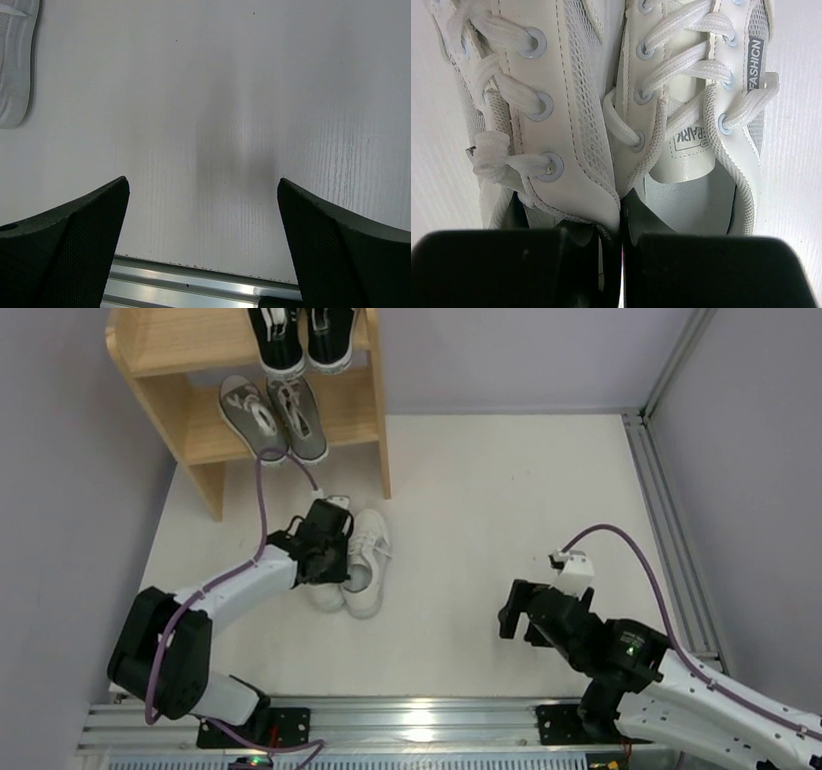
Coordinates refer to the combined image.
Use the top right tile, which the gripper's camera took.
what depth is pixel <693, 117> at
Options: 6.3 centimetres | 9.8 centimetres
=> 9.8 centimetres
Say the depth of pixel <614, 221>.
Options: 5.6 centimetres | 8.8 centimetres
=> 8.8 centimetres
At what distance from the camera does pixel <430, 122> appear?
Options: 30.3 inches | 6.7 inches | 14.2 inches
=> 6.7 inches
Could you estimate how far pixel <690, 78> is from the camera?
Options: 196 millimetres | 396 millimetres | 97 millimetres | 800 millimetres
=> 97 millimetres
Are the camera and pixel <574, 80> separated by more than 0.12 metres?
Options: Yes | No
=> No
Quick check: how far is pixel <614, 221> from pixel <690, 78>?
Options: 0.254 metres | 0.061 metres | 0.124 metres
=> 0.061 metres
